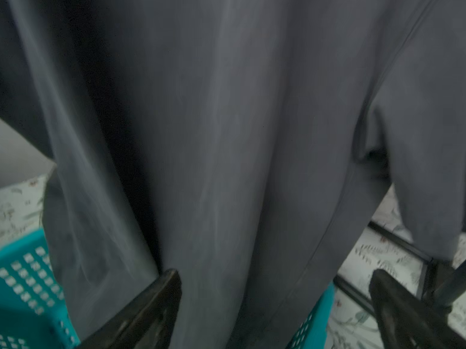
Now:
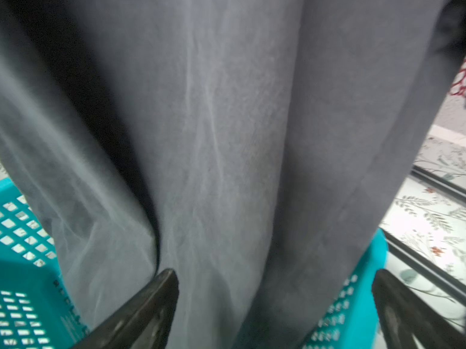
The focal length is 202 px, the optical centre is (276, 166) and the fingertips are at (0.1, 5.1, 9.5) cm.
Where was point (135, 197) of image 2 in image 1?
[147, 245]
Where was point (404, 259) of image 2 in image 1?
[358, 302]
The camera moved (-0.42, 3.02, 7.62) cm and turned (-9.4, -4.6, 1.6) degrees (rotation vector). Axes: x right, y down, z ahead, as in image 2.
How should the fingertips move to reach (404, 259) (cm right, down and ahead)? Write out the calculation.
Match in image 1: (358, 302)
Lens distortion: small
With the camera's turn undone = (358, 302) rotated by (9.4, 4.6, -1.6) degrees = (372, 260)
Disparity in x = 372 - 404 = -32 px
Pixels from centre = 372 - 276 = 96 px
Depth = (focal length * move right - pixels from centre * move ahead) / disparity = (202 * (-0.42) - 96 * 7.62) / (-32) = (-84.84 - 731.52) / (-32) = -816.36 / (-32) = 25.5 cm
Right of the camera: about 16.2 cm
Down from the camera: about 10.9 cm
From the fingertips = (right, down, depth) - fingertips = (16.2, 10.9, 25.5) - (0.1, 5.1, 9.5) = (16.1, 5.8, 16.0) cm
Between the fingers? no
